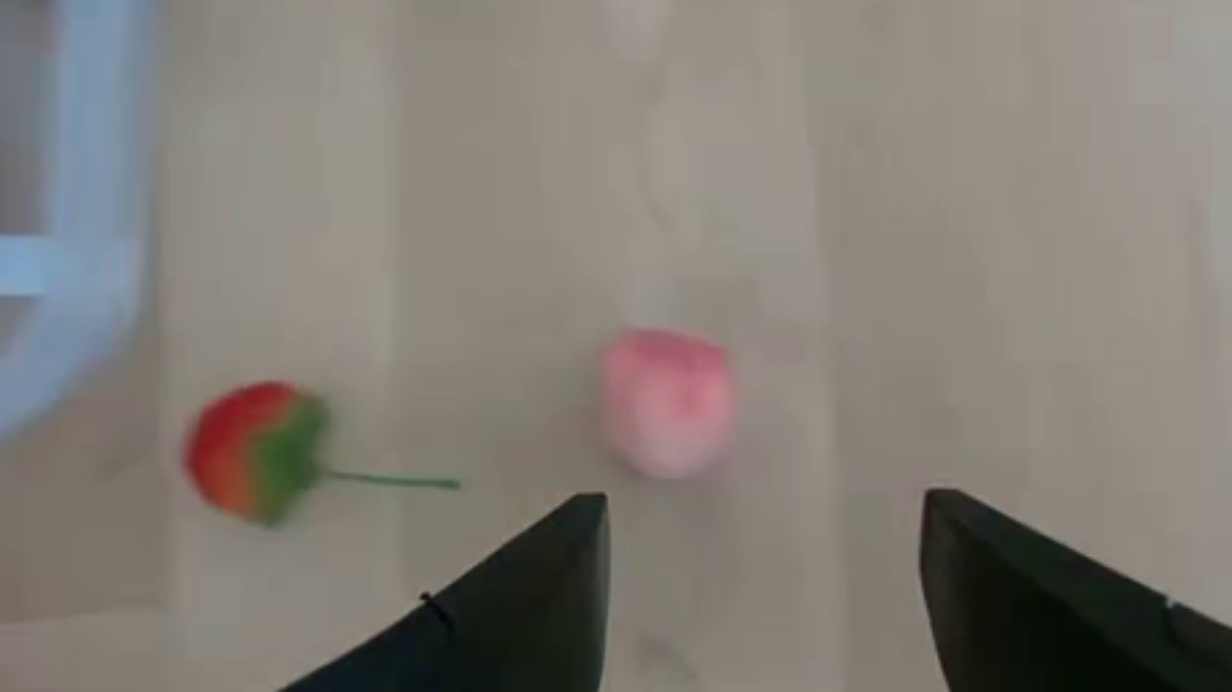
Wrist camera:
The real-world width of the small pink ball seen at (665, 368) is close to 26 millimeters.
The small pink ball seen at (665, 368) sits 171 millimeters from the camera.
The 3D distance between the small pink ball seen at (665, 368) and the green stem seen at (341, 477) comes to 72 millimeters.
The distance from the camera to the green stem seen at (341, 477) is 183 millimeters.
